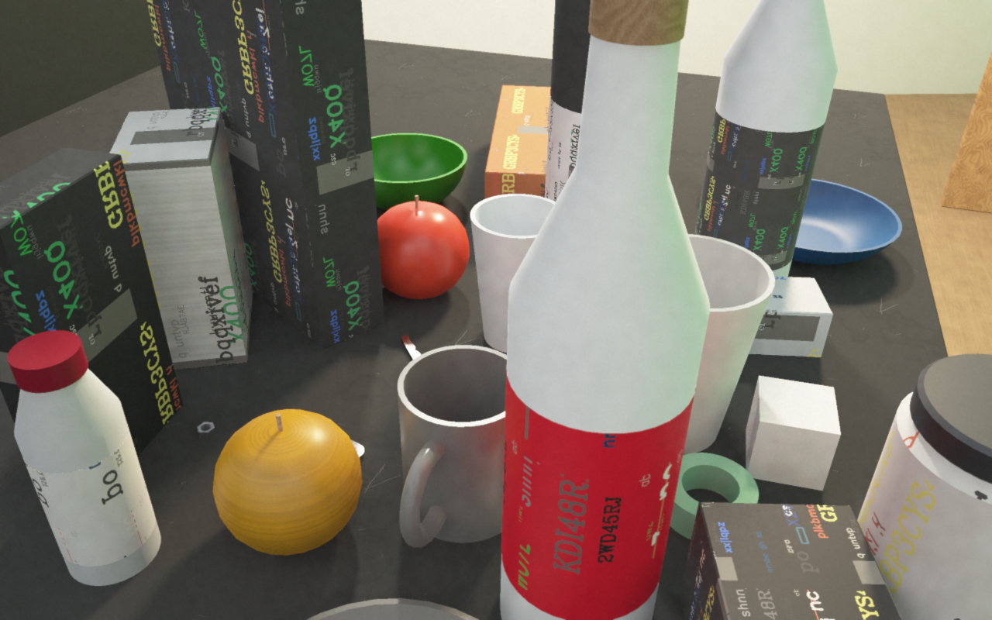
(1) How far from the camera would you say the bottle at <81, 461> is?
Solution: Roughly 38.0 cm.
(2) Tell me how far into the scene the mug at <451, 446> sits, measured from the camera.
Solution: It's 41.2 cm away.
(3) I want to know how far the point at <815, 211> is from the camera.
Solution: 77.6 cm, roughly.
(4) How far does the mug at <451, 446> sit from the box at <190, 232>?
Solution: Roughly 23.4 cm in a straight line.
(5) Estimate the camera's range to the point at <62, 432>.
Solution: 37.2 cm, roughly.
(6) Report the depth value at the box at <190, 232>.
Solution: That's 52.1 cm.
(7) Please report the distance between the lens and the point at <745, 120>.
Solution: It's about 56.6 cm away.
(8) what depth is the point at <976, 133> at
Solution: 246.0 cm or so.
